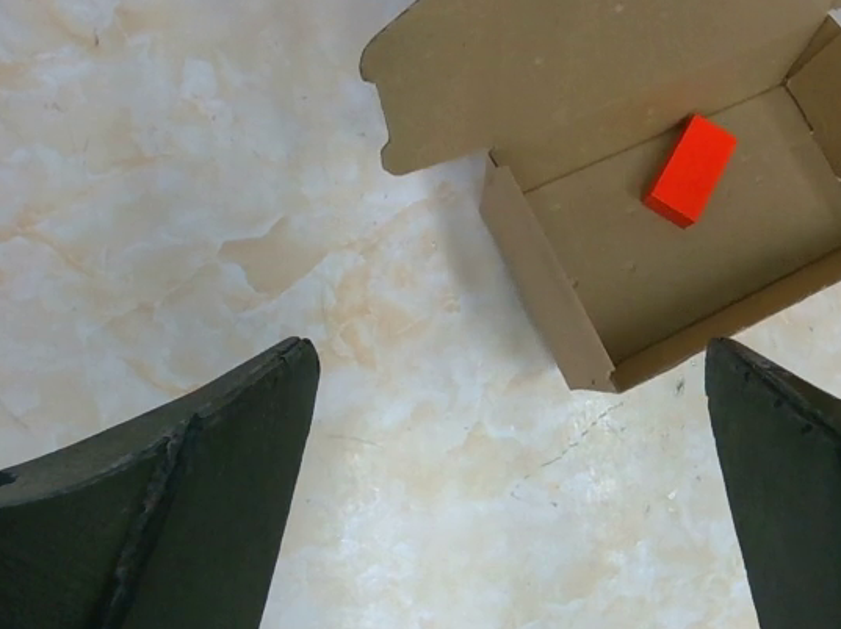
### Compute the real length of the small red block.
From one end to the other, the small red block is roughly 0.051 m.

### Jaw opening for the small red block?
The physical width of the small red block comes out to 0.025 m.

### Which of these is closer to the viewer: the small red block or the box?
Of the small red block and the box, the lower depth value goes to the box.

